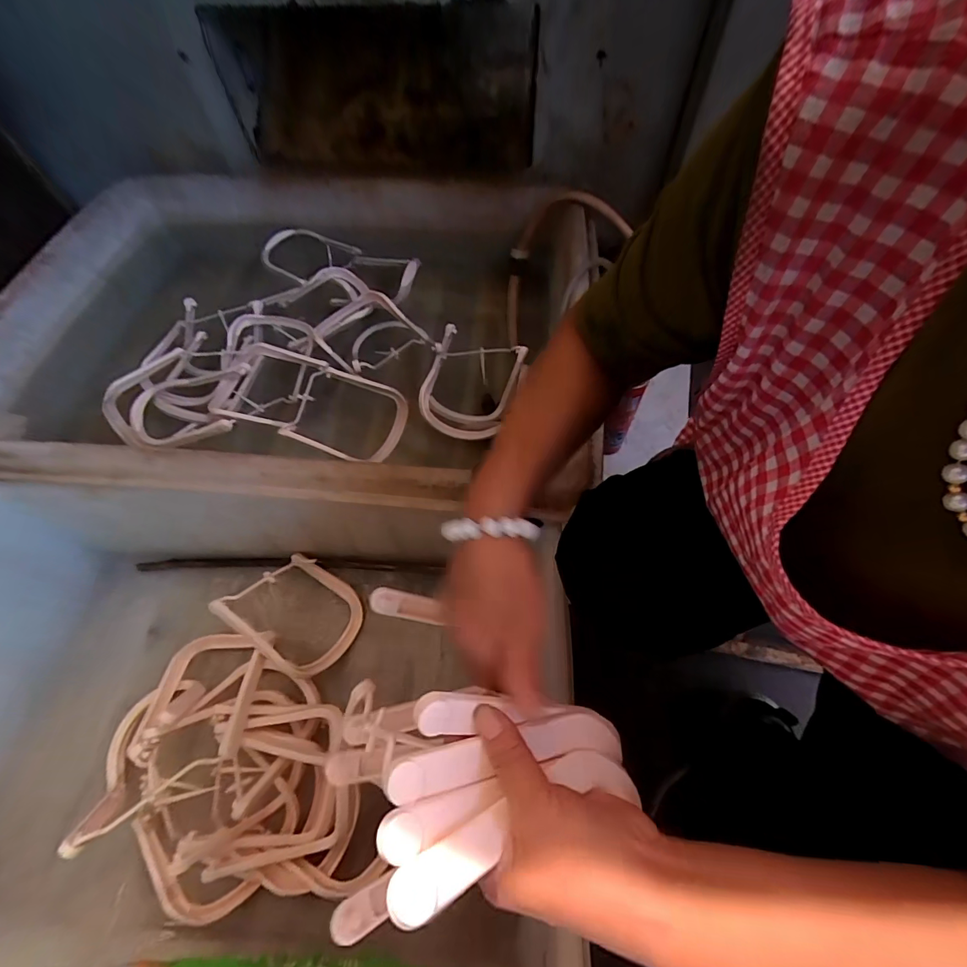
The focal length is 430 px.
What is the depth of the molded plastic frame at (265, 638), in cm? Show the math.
Edges: (209, 605), (363, 620)
Actual size ≈ 25.2 cm
Apparent size = √((363 - 209)² + (620 - 605)²) = 155 px
Distance = focal length × actual size / apparent size = 430 × 25.2 / 155 = 69.9 cm
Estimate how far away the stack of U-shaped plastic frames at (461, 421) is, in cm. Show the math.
Edges: (483, 347), (451, 438)
Actual size ≈ 18.6 cm
Apparent size = √((483 - 451)² + (438 - 347)²) = 96 px
Distance = focal length × actual size / apparent size = 430 × 18.6 / 96 = 83.3 cm
